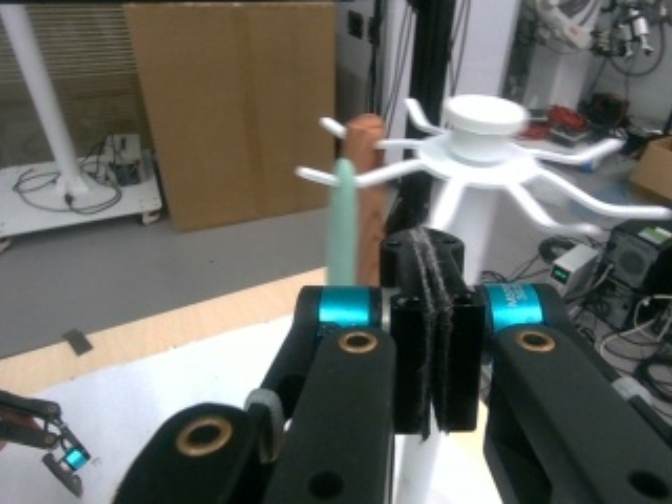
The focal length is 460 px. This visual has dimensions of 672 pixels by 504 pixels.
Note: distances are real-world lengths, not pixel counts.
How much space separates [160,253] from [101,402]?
4.588ft

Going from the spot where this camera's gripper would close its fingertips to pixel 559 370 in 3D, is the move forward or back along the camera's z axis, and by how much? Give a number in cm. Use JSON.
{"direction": "back", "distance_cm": 4.9}

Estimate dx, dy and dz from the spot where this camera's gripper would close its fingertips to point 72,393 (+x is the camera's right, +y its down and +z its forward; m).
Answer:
(-0.336, 0.164, 0.464)

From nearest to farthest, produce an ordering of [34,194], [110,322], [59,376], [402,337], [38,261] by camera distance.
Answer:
[402,337]
[59,376]
[110,322]
[38,261]
[34,194]

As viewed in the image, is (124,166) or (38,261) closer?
(38,261)

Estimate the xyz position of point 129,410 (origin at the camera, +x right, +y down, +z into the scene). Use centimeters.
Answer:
(-24.3, 18.7, 55.4)

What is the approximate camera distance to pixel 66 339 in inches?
26.58

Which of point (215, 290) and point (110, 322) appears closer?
point (110, 322)

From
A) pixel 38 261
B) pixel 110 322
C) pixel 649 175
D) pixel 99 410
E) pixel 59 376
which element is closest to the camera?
pixel 99 410

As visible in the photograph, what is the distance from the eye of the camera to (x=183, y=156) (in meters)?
1.849

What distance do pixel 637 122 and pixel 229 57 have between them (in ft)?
8.686

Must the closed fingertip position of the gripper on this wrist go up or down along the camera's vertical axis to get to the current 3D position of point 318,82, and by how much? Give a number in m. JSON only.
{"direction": "up", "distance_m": 0.709}

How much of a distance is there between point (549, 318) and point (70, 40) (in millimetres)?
2513

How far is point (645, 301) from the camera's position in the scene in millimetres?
1411

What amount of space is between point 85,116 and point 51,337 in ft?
4.000

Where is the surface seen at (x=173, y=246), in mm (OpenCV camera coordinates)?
(-663, -22, 1923)

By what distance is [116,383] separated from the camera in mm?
587

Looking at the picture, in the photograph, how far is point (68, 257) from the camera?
1859 millimetres

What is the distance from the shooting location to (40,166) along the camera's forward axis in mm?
2319

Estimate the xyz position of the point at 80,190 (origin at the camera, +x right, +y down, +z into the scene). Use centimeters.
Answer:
(-112.7, -27.6, 210.2)

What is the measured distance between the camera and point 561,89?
272.8cm

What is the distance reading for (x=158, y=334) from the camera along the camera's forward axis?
674 millimetres

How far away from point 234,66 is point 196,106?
0.680 feet

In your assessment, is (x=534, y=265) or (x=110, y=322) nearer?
(x=110, y=322)

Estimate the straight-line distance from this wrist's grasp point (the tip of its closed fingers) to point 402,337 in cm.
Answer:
3.0

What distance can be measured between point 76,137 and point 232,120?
958mm

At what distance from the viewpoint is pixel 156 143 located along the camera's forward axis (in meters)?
1.788
